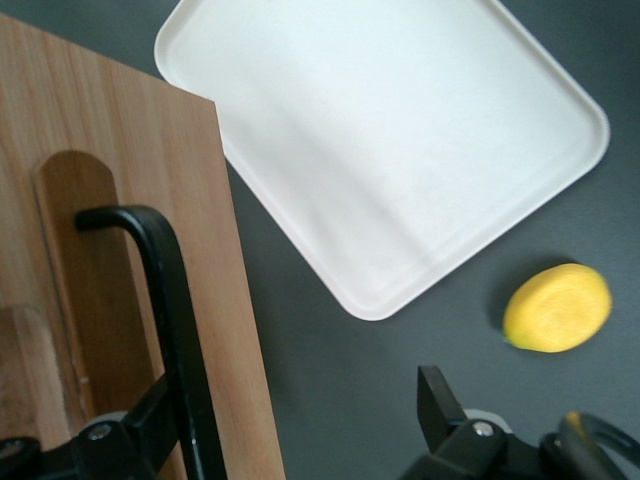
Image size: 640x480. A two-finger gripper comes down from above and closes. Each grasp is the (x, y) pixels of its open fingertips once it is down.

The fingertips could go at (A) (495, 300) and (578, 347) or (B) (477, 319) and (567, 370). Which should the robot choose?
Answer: A

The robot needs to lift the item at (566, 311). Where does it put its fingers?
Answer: [[514, 266], [592, 345]]

